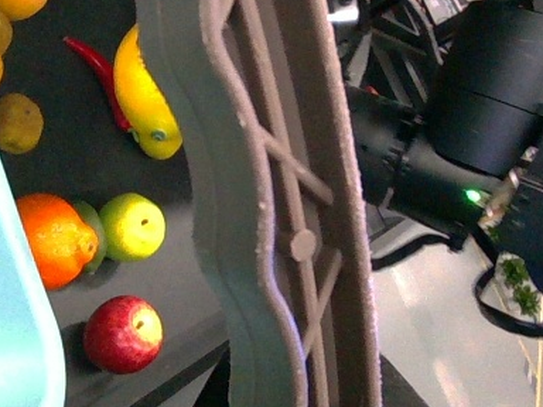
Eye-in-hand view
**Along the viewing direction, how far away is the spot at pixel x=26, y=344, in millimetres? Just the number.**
224

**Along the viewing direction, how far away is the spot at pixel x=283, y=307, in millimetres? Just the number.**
62

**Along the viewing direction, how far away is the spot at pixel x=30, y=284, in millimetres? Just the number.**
225

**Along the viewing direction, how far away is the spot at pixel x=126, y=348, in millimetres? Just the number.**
544

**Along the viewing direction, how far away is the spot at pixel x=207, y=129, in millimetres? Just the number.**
62

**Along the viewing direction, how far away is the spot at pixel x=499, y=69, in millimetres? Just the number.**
259

